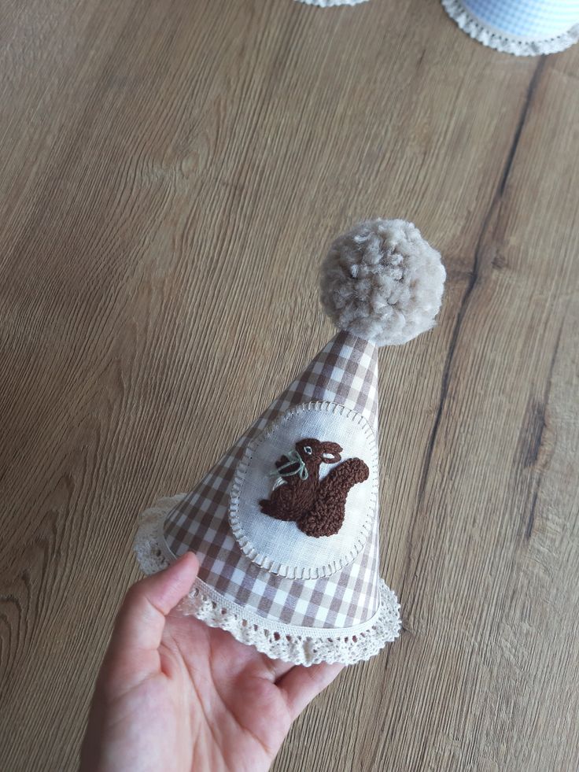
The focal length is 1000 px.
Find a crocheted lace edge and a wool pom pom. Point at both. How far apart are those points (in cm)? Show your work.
Crocheted lace edge: pixel (261, 626), depth ≈ 43.6 cm
Wool pom pom: pixel (383, 281), depth ≈ 42.9 cm
Difference across the image ≈ 15.8 cm
Depth difference = 43.6 − 42.9 = 0.7 cm
Total distance = √(difference across the image² + depth difference²) = √(15.8² + 0.7²) = 15.8 cm
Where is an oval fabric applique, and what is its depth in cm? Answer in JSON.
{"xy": [306, 492], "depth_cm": 42.8}
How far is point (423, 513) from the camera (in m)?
0.571
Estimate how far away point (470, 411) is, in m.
0.589
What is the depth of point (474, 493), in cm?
57.7
